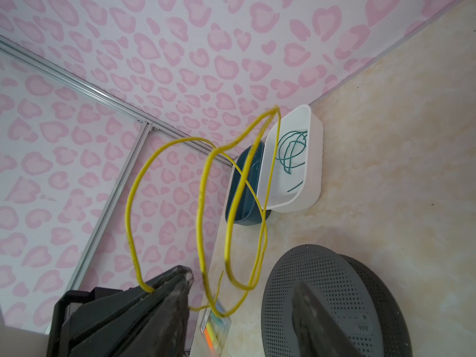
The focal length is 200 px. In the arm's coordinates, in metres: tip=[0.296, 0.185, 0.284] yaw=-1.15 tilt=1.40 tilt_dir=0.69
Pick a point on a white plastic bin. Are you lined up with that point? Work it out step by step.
White plastic bin: pixel (297, 200)
Where the gripper would land if lowered vertically: (465, 343)
Gap right in the picture ≈ -0.107 m
Gap up in the picture ≈ 0.223 m
Picture right, in the arm's axes = (cos(yaw), sin(yaw)) = (cos(-1.15), sin(-1.15)) = (0.408, -0.913)
Picture up, in the arm's axes = (-sin(yaw), cos(yaw)) = (0.913, 0.408)
Move = gap right × picture right + gap up × picture up = -0.107 × (0.408, -0.913) + 0.223 × (0.913, 0.408) = (0.160, 0.189) m
Target = tip + move = (0.296, 0.185) + (0.160, 0.189) = (0.456, 0.374) m
Length of the move = √(0.160² + 0.189²) = 0.248 m
Lined up (within 0.02 m)? 0.248 ≥ 0.02, so no
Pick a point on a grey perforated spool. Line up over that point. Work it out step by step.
Grey perforated spool: pixel (311, 264)
Where the gripper would land if lowered vertically: (465, 343)
Gap right in the picture ≈ -0.108 m
Gap up in the picture ≈ 0.100 m
Picture right, in the arm's axes = (cos(yaw), sin(yaw)) = (cos(-1.15), sin(-1.15)) = (0.408, -0.913)
Picture up, in the arm's axes = (-sin(yaw), cos(yaw)) = (0.913, 0.408)
Move = gap right × picture right + gap up × picture up = -0.108 × (0.408, -0.913) + 0.100 × (0.913, 0.408) = (0.047, 0.139) m
Target = tip + move = (0.296, 0.185) + (0.047, 0.139) = (0.343, 0.324) m
Length of the move = √(0.047² + 0.139²) = 0.147 m
Lined up before the move (within 0.02 m)? 0.147 ≥ 0.02, so no
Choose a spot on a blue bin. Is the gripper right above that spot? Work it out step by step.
Blue bin: pixel (247, 217)
Where the gripper would land if lowered vertically: (465, 343)
Gap right in the picture ≈ -0.263 m
Gap up in the picture ≈ 0.273 m
Picture right, in the arm's axes = (cos(yaw), sin(yaw)) = (cos(-1.15), sin(-1.15)) = (0.408, -0.913)
Picture up, in the arm's axes = (-sin(yaw), cos(yaw)) = (0.913, 0.408)
Move = gap right × picture right + gap up × picture up = -0.263 × (0.408, -0.913) + 0.273 × (0.913, 0.408) = (0.142, 0.352) m
Target = tip + move = (0.296, 0.185) + (0.142, 0.352) = (0.438, 0.537) m
Length of the move = √(0.142² + 0.352²) = 0.380 m
Lined up (within 0.02 m)? 0.380 ≥ 0.02, so no
